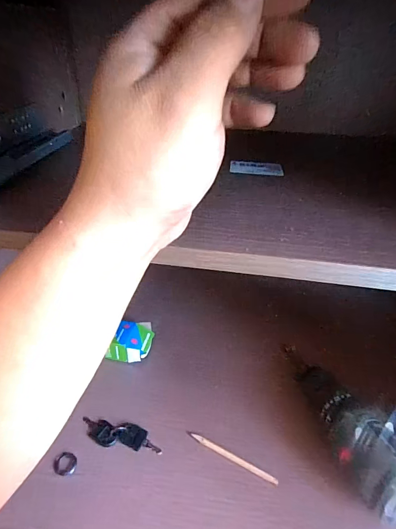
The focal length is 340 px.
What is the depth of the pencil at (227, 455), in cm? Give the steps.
Edges: (188, 432), (278, 484)
Actual size across the line of sight ≈ 11.4 cm
Apparent size = sqrt((278 - 188)^2 + (484 - 432)^2) = 104 px
Distance = focal length * actual size / apparent size = 340 * 11.4 / 104 = 37.3 cm
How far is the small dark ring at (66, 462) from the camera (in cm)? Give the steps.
Edges: (65, 451), (65, 476)
Actual size across the line of sight ≈ 2.7 cm
Apparent size = 476 - 451 = 25 px
Distance = focal length * actual size / apparent size = 340 * 2.7 / 25 = 36.7 cm
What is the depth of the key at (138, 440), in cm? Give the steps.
Edges: (115, 427), (162, 452)
Actual size across the line of sight ≈ 6.0 cm
Apparent size = sqrt((162 - 115)^2 + (452 - 427)^2) = 53 px
Distance = focal length * actual size / apparent size = 340 * 6.0 / 53 = 38.5 cm
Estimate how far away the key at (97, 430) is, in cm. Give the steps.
Edges: (83, 417), (115, 443)
Actual size across the line of sight ≈ 4.9 cm
Apparent size = sqrt((115 - 83)^2 + (443 - 417)^2) = 41 px
Distance = focal length * actual size / apparent size = 340 * 4.9 / 41 = 40.6 cm
